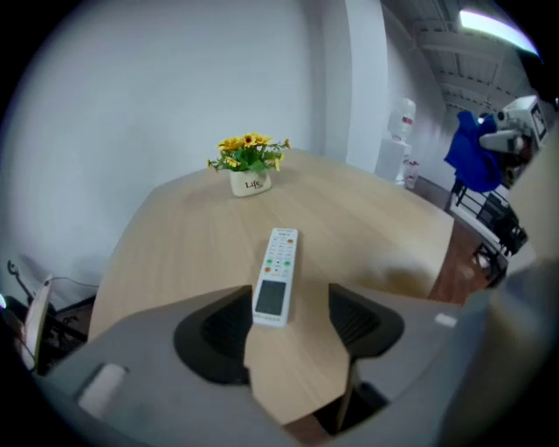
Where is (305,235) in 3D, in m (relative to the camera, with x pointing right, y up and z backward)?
(0.045, -0.028, -0.246)

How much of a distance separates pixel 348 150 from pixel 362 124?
0.736 ft

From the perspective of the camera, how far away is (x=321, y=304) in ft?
0.491

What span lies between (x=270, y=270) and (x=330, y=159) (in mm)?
662

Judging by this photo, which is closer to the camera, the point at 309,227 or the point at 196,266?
the point at 196,266

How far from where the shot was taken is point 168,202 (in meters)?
0.396

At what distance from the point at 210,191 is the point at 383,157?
157.8 centimetres

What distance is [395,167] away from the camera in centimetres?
103.4

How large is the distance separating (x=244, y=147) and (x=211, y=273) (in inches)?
11.44

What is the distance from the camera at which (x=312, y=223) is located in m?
0.270

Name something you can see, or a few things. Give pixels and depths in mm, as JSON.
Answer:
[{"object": "white remote control", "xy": [277, 275], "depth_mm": 175}]

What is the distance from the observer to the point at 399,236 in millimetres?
224

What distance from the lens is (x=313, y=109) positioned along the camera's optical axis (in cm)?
76.4

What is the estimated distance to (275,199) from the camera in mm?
351

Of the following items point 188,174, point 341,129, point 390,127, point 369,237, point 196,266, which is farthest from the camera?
point 390,127

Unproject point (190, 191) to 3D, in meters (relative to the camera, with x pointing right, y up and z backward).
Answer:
(-0.351, 0.113, -0.447)

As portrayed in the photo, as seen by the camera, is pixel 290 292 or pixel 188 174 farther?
pixel 188 174

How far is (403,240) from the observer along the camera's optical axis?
214 millimetres
